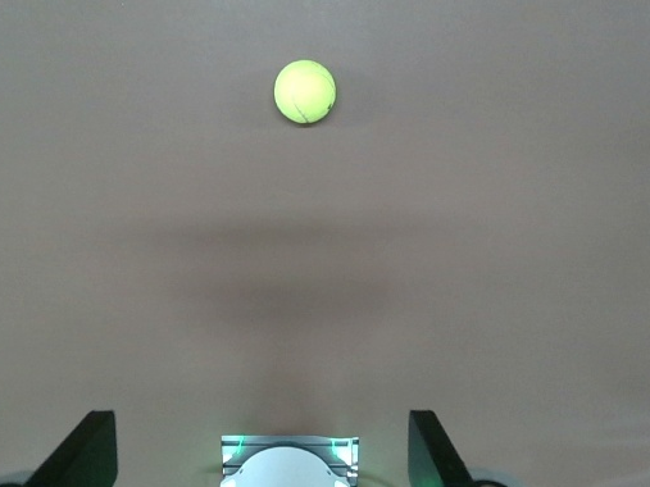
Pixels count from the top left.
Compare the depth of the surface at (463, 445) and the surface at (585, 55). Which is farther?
the surface at (463, 445)
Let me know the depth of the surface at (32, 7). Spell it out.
fifty-two centimetres
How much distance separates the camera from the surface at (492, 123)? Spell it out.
fifty-eight centimetres
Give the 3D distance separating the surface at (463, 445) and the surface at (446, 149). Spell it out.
forty-two centimetres
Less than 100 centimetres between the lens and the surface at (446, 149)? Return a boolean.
true
